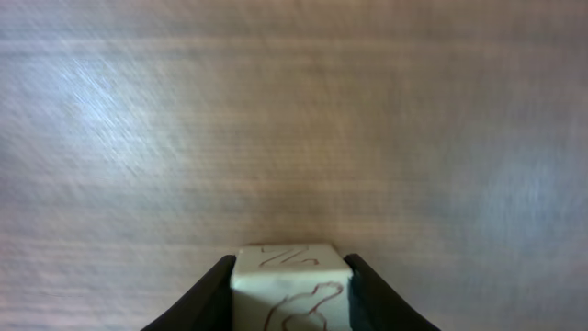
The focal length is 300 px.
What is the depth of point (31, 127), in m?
0.101
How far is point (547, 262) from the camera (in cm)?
10.5
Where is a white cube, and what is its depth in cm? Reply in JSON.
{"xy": [290, 279], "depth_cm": 7.7}
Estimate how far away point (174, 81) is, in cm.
10.0
